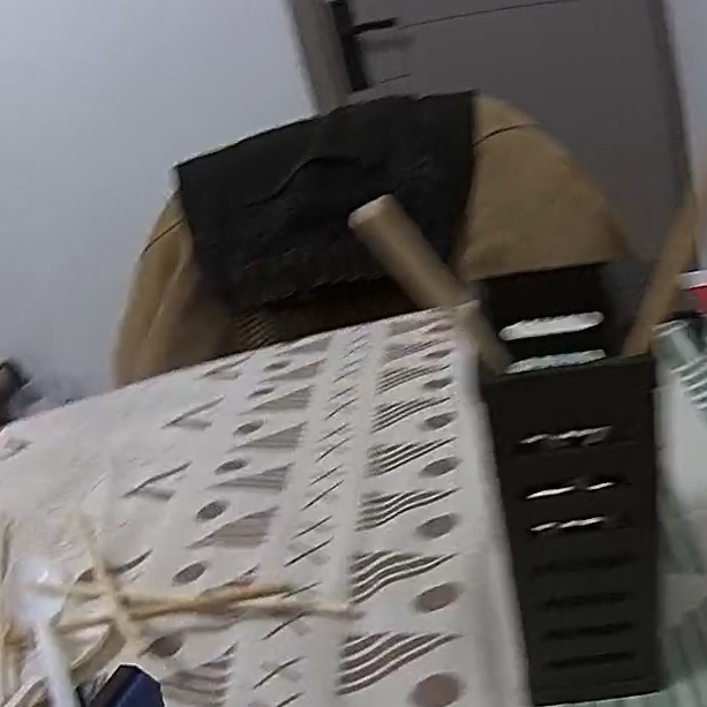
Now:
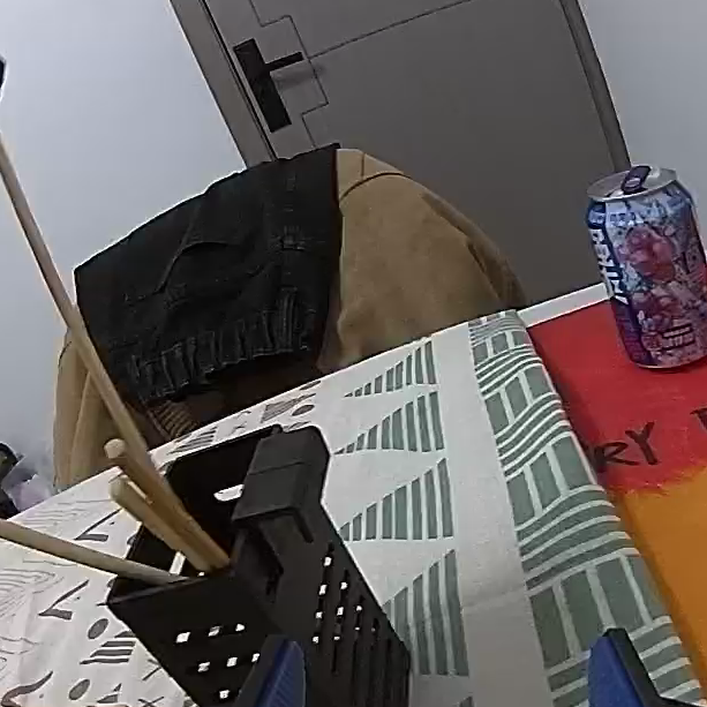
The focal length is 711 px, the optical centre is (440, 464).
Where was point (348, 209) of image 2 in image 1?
[486, 152]
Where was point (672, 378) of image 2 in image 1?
out of view
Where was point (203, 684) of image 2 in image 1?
[530, 512]
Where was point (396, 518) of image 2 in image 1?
hidden
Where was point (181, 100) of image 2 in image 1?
[265, 46]
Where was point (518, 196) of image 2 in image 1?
hidden
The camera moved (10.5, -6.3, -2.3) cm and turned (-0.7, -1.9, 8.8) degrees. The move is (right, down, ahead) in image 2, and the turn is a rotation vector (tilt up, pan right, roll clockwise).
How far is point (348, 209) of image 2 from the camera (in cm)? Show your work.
Same point in image 1: (486, 152)
Lens distortion: too large to triangulate
Depth by eye ≈ 63.6 cm
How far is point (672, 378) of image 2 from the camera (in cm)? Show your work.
Same point in image 1: out of view, so can't triangulate
Depth by eye ≈ 41.0 cm
